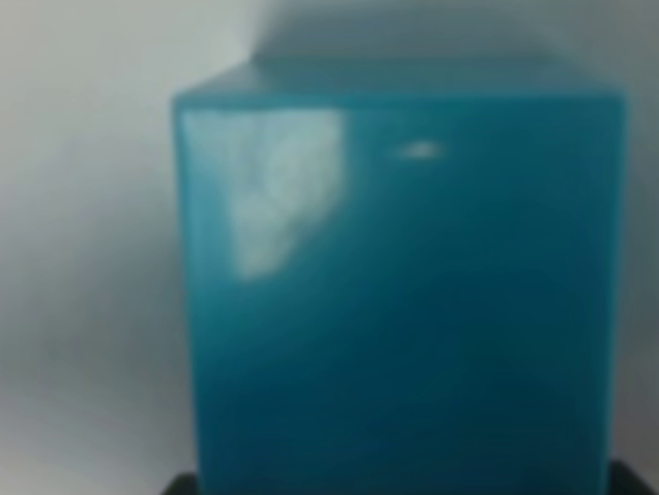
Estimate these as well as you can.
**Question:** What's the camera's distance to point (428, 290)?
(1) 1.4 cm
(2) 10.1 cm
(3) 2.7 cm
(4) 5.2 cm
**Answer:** (2)

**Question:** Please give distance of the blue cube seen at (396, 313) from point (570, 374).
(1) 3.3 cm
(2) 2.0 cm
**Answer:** (2)

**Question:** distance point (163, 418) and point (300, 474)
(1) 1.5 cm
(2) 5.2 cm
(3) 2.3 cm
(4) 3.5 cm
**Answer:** (2)

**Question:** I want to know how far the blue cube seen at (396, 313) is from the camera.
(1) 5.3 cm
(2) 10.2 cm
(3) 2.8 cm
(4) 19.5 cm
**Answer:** (2)

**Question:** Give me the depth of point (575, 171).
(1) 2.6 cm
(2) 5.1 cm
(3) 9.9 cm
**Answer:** (3)

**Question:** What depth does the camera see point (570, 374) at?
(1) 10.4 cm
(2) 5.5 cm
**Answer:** (1)

